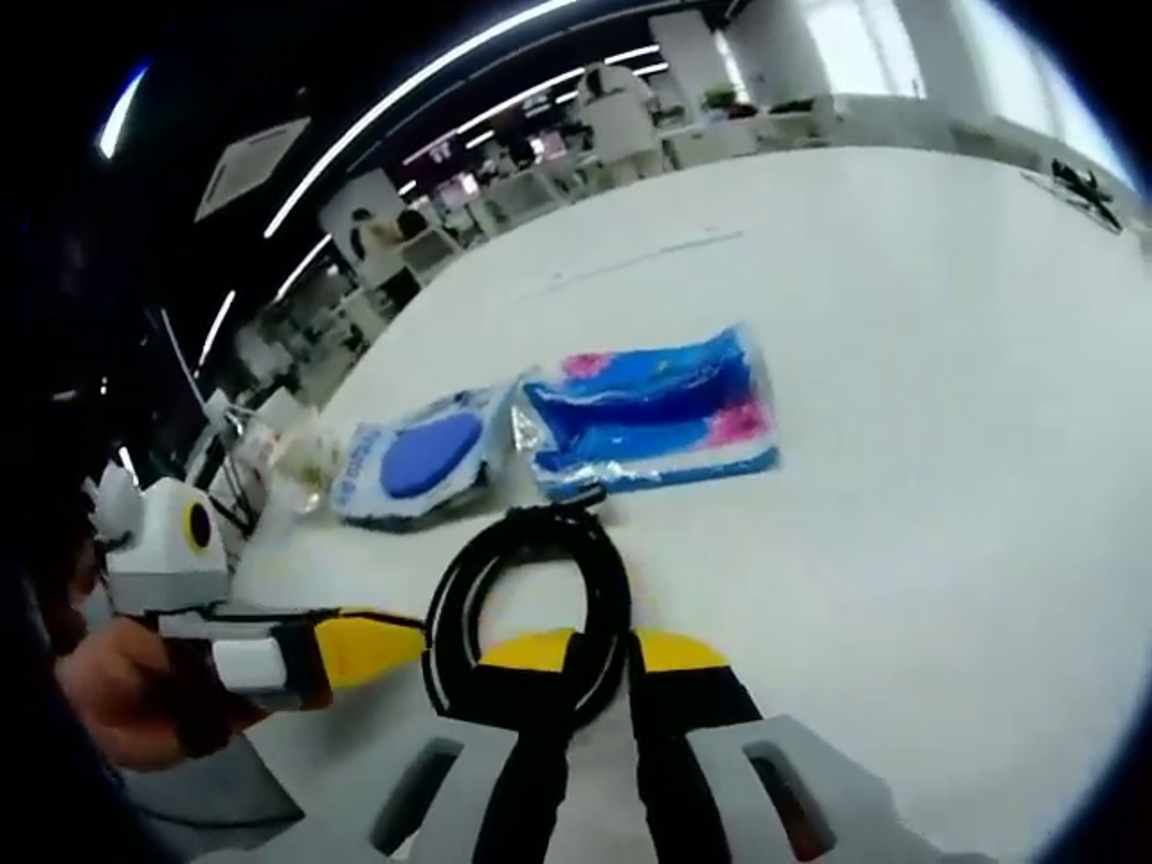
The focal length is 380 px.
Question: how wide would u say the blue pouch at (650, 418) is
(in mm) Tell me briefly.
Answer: Side to side, the width of the blue pouch at (650, 418) is about 144 millimetres.

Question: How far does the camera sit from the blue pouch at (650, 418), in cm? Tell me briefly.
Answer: The distance between the lens and the blue pouch at (650, 418) is 20.1 centimetres.

